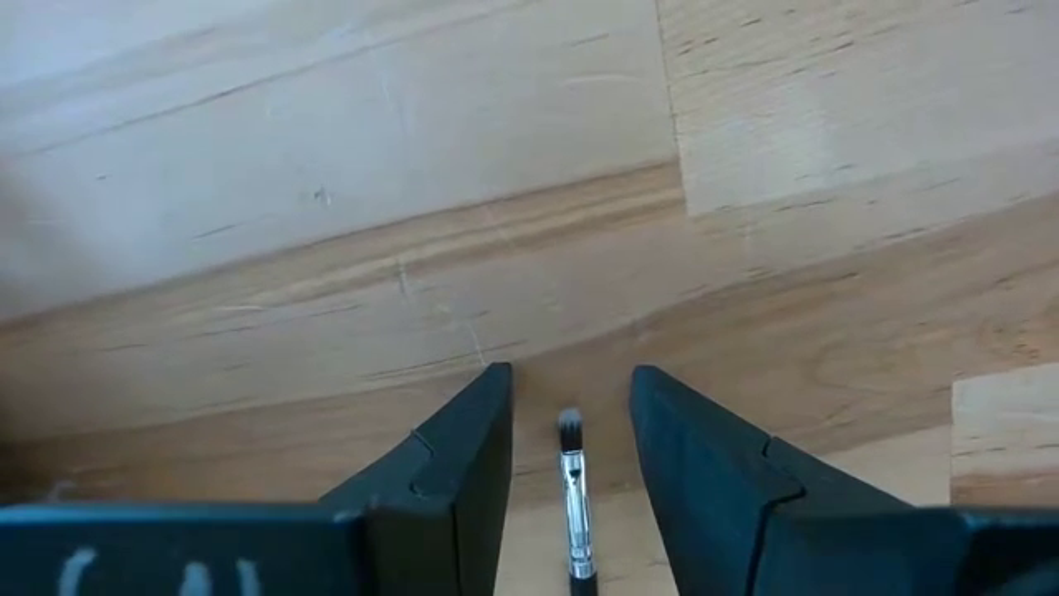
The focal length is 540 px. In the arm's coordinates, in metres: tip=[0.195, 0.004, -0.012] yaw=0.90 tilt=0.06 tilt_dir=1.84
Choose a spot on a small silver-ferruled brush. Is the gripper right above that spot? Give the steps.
Small silver-ferruled brush: at (576, 495)
Spot straight below the gripper: (582, 397)
Error right in the picture ≈ -0.002 m
Error up in the picture ≈ -0.018 m
Picture right, in the arm's axes = (cos(yaw), sin(yaw)) = (cos(0.90), sin(0.90)) = (0.622, 0.783)
Picture up, in the arm's axes = (-sin(yaw), cos(yaw)) = (-0.783, 0.622)
Move = error right * picture right + error up * picture up = -0.002 * (0.622, 0.783) + (-0.018) * (-0.783, 0.622) = (0.013, -0.013) m
Goal = tip + move = (0.195, 0.004) + (0.013, -0.013) = (0.208, -0.009) m
Distance to move = sqrt(0.013^2 + (-0.013)^2) = 0.018 m
Lined up (within 0.02 m)? 0.018 < 0.02, so yes
